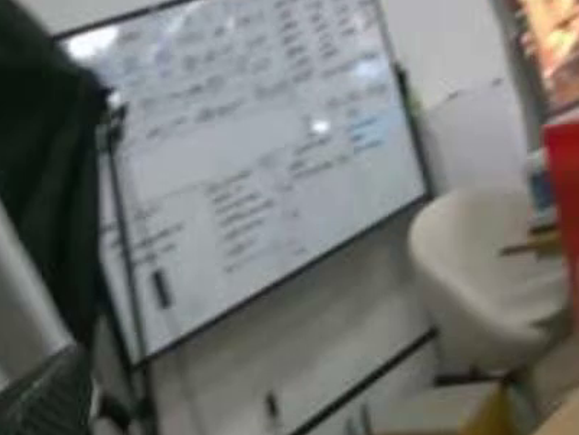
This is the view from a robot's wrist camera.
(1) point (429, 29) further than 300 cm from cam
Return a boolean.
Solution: true
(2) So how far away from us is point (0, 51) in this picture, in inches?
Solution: 45.3 in
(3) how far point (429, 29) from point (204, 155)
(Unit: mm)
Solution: 1450 mm
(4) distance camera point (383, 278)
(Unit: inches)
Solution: 134.0 in
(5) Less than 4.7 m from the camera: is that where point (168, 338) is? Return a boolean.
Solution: true
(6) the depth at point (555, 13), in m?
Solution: 1.558 m
